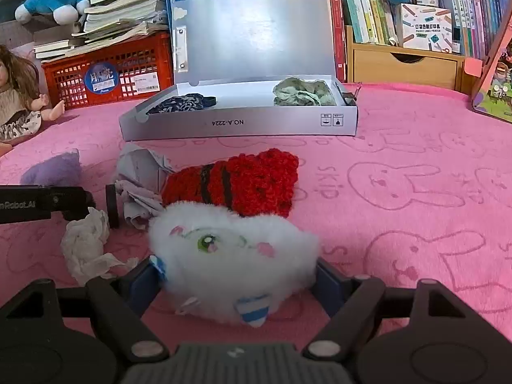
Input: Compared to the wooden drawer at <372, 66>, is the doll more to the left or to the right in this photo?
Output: left
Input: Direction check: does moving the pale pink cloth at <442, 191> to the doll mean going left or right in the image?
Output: left
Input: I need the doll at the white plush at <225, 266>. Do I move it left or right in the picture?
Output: right
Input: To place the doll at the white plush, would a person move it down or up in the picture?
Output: down
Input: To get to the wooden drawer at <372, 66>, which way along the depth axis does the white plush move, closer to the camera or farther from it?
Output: farther
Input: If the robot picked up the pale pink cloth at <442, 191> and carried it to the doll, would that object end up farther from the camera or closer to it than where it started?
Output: farther
